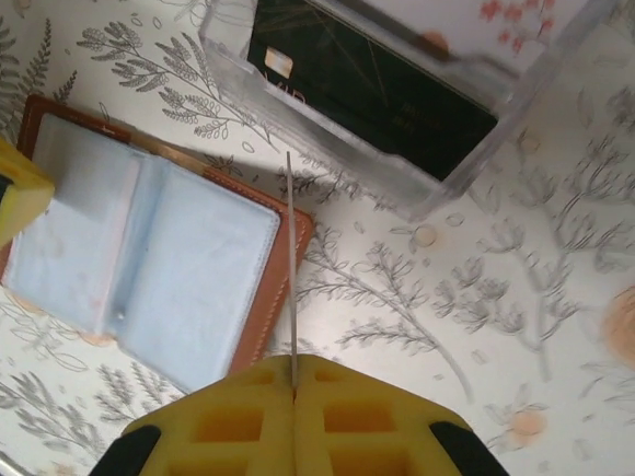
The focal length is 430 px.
Align with the black card near (372,71): left or right?
Right
would 4cm of forward travel leave the gripper short of the black card near (372,71)
True or false?
True
